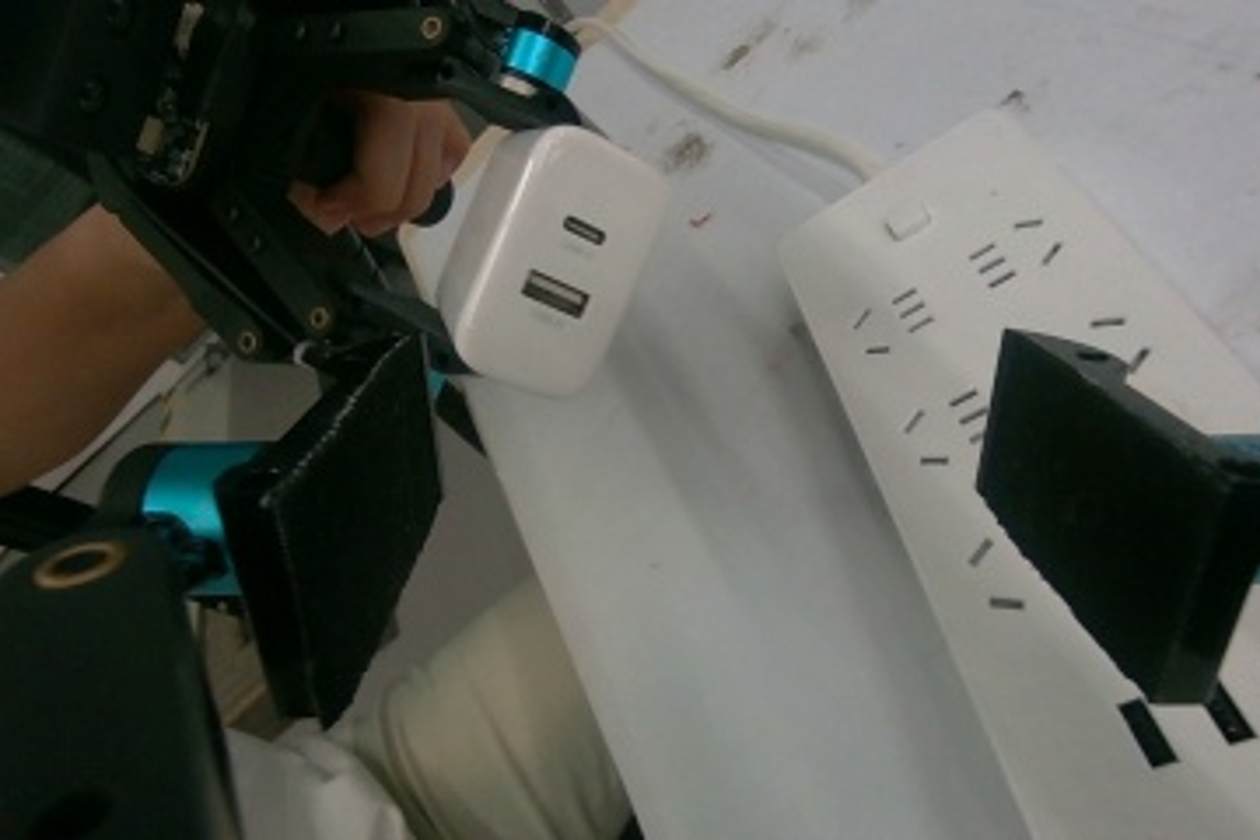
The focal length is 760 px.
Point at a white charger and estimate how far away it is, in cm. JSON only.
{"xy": [561, 222], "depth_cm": 14.9}
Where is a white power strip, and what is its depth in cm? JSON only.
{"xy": [967, 250], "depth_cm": 22.7}
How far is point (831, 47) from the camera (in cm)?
36.3
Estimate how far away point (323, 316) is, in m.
0.180
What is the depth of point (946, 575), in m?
0.185
